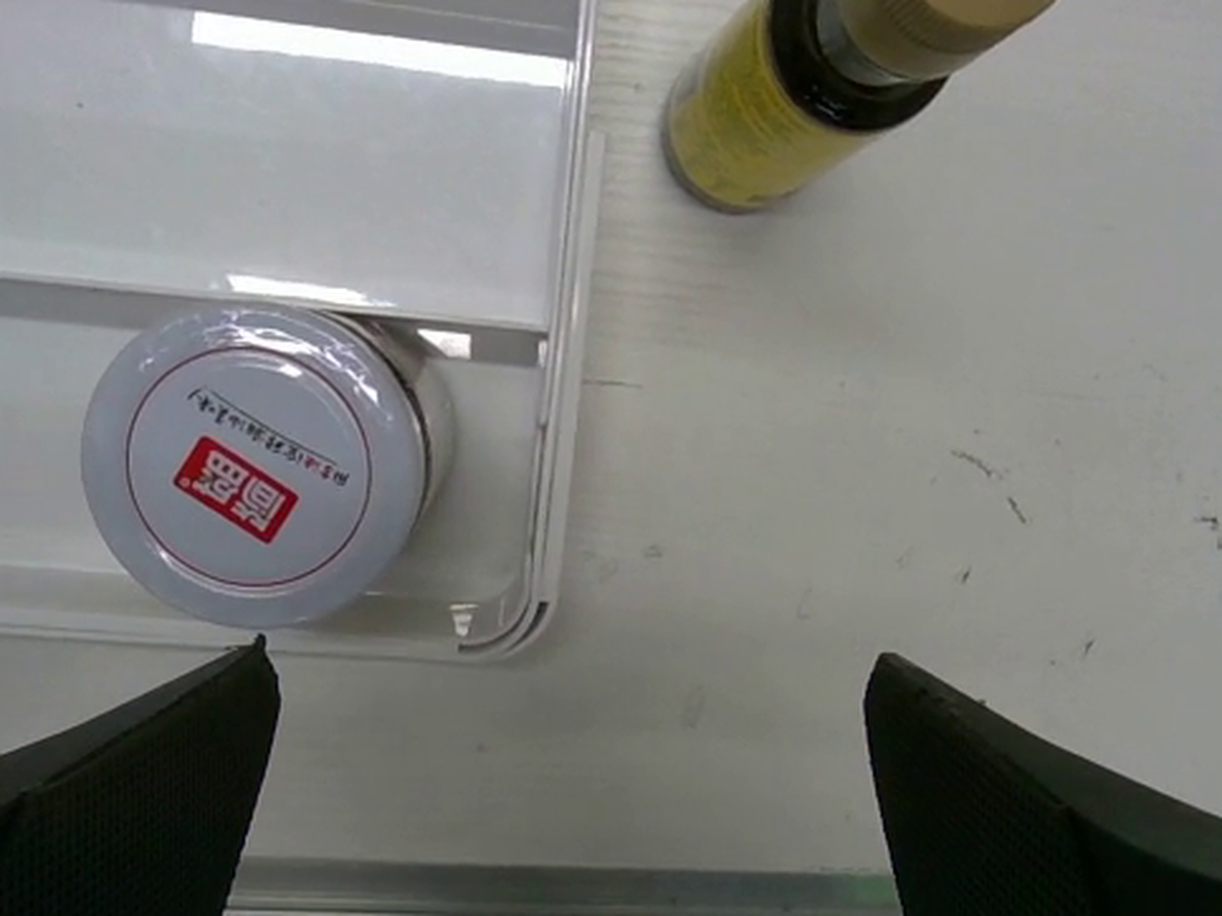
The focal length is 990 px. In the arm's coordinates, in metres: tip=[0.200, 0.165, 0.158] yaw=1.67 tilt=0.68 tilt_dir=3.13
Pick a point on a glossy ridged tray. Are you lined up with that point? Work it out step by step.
Glossy ridged tray: pixel (180, 173)
Going straight down, the gripper lands at: (550, 543)
Gap right in the image ≈ -0.095 m
Gap up in the image ≈ 0.093 m
Image right, in the arm's axes = (cos(yaw), sin(yaw)) = (cos(1.67), sin(1.67)) = (-0.099, 0.995)
Image up, in the arm's axes = (-sin(yaw), cos(yaw)) = (-0.995, -0.099)
Move = gap right × image right + gap up × image up = -0.095 × (-0.099, 0.995) + 0.093 × (-0.995, -0.099) = (-0.083, -0.104) m
Target = tip + move = (0.200, 0.165) + (-0.083, -0.104) = (0.117, 0.061) m
Length of the move = √((-0.083)² + (-0.104)²) = 0.133 m
Lined up (within 0.02 m)? 0.133 ≥ 0.02, so no
